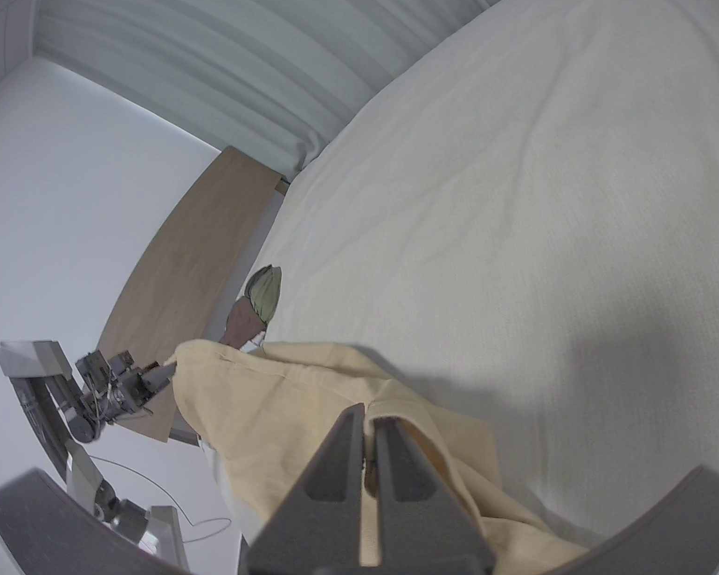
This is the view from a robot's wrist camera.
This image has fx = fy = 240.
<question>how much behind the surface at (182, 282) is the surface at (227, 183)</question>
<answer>~0.246 m</answer>
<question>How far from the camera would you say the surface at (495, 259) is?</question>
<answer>~0.161 m</answer>
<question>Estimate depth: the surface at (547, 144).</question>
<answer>~0.149 m</answer>
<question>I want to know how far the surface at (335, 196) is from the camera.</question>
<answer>~0.559 m</answer>
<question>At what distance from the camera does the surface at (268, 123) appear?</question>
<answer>~1.082 m</answer>
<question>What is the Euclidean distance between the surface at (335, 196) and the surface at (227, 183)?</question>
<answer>~0.961 m</answer>
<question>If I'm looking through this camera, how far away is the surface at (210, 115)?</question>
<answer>~1.016 m</answer>
